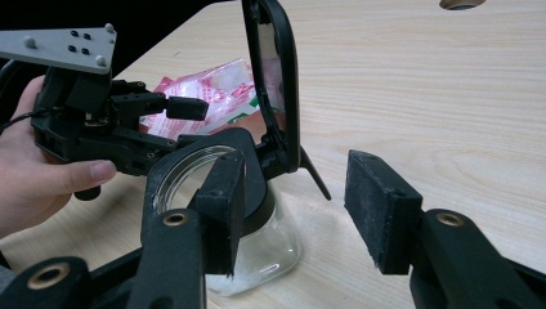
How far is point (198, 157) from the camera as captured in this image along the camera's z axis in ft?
0.60

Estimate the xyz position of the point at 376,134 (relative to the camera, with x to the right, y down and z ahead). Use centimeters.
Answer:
(9.3, -1.8, 24.9)

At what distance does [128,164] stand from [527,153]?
294 mm

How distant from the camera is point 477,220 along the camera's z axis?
6.95 inches

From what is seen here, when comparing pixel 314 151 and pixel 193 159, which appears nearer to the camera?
pixel 193 159

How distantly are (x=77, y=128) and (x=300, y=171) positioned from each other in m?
0.17

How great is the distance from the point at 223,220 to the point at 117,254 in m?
0.23

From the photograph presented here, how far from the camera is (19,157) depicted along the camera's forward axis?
0.675 feet

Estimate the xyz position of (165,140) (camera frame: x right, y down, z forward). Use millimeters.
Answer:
(-87, -11, 228)

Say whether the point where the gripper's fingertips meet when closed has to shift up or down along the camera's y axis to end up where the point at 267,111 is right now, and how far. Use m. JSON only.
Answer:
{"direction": "up", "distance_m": 0.031}

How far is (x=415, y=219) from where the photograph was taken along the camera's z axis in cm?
7.2

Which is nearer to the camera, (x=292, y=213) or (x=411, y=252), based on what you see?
(x=411, y=252)

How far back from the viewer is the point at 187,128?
0.979 feet

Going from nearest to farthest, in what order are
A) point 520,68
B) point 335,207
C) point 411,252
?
point 411,252, point 335,207, point 520,68

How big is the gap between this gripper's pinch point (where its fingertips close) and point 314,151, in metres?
0.15

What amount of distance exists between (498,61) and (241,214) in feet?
0.99

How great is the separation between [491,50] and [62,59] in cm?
36.0

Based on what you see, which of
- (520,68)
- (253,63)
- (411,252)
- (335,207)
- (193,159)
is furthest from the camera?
(520,68)

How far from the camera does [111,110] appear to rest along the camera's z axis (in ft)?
0.74

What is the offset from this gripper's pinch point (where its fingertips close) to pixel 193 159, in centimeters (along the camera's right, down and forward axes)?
(-6.0, -0.3, 7.0)

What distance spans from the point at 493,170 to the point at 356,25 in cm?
27.6

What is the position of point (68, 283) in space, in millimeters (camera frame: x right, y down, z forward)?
(-37, 24, 51)

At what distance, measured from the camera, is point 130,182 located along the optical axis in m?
0.32

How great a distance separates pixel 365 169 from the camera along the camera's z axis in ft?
0.29

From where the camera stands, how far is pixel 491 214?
17.6 centimetres

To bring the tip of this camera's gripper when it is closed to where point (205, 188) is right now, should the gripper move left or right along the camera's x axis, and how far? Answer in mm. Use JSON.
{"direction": "left", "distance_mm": 27}

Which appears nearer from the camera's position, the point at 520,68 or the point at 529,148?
the point at 529,148
